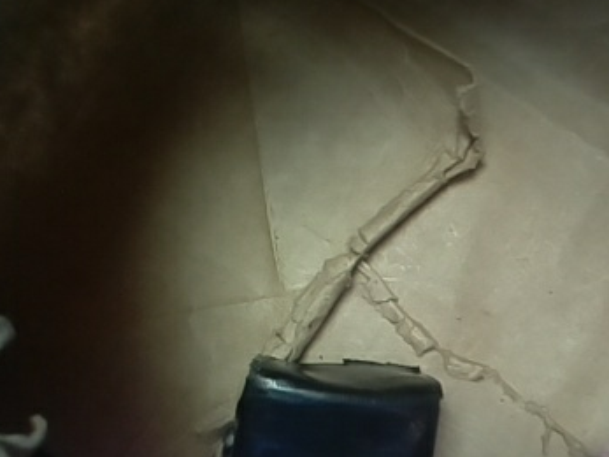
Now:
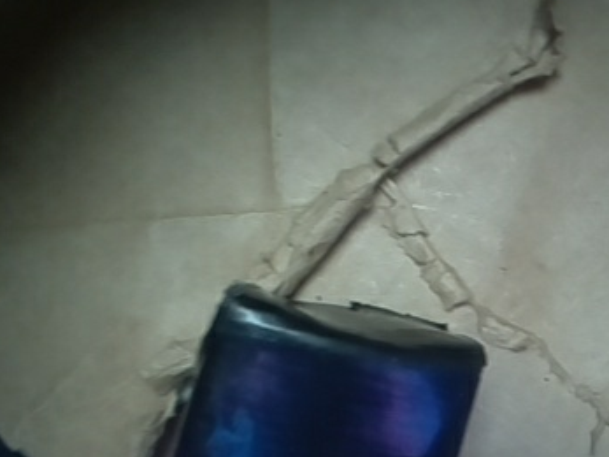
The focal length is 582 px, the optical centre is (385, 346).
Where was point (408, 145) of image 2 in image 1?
[372, 236]
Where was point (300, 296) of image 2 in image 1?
[306, 358]
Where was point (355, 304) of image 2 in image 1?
[346, 361]
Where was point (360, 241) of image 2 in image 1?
[347, 311]
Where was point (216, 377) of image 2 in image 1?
[248, 428]
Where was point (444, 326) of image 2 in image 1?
[417, 368]
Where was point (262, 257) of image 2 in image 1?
[275, 332]
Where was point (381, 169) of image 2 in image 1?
[355, 256]
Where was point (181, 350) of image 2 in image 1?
[223, 408]
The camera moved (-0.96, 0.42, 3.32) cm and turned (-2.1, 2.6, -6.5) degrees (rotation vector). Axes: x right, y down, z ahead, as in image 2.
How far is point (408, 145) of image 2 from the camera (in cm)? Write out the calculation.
Match in image 1: (372, 236)
Lens distortion: small
With the camera's turn undone = (372, 236) rotated by (2.1, -2.6, 6.5) degrees = (359, 211)
Parallax in y = 211 - 145 = 66 px
Pixels from centre = 211 - 346 = -135 px
Depth = (focal length · move down - pixels from centre · move ahead) / parallax = (582 · 0.42 - (-135) · 3.32) / 66 = (244.44 - (-448.2)) / 66 = 692.64 / 66 = 10.5 cm
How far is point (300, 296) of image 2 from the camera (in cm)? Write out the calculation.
Match in image 1: (306, 358)
Lens distortion: small
With the camera's turn undone = (306, 358) rotated by (2.1, -2.6, 6.5) degrees = (279, 326)
Parallax in y = 326 - 296 = 30 px
Pixels from centre = 326 - 346 = -20 px
Depth = (focal length · move down - pixels from centre · move ahead) / parallax = (582 · 0.42 - (-20) · 3.32) / 30 = (244.44 - (-66.4)) / 30 = 310.84 / 30 = 10.4 cm
